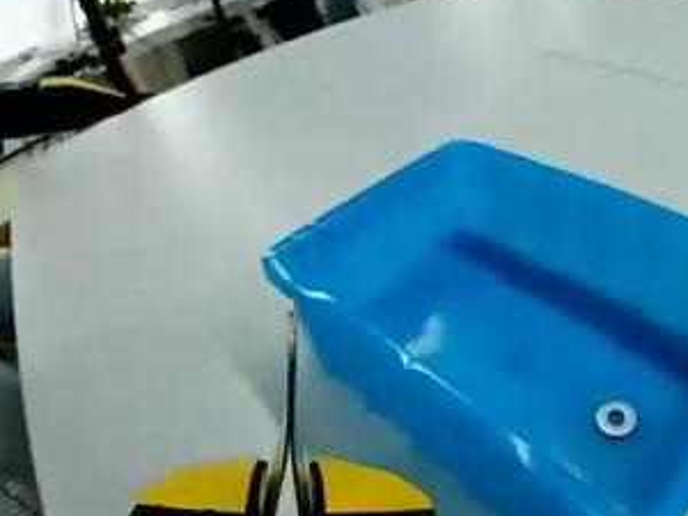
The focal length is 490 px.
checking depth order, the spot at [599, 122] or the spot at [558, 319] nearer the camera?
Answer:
The spot at [558, 319]
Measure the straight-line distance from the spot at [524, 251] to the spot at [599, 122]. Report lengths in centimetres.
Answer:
18 cm
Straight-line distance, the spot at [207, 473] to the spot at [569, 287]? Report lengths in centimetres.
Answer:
17 cm
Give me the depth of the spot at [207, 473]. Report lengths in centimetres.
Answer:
9 cm
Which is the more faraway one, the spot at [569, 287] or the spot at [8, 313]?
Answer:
The spot at [8, 313]
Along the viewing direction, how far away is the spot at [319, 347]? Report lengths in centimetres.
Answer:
20 cm
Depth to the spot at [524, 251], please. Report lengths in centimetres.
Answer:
22 cm
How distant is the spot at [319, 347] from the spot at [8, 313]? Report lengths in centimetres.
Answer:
86 cm
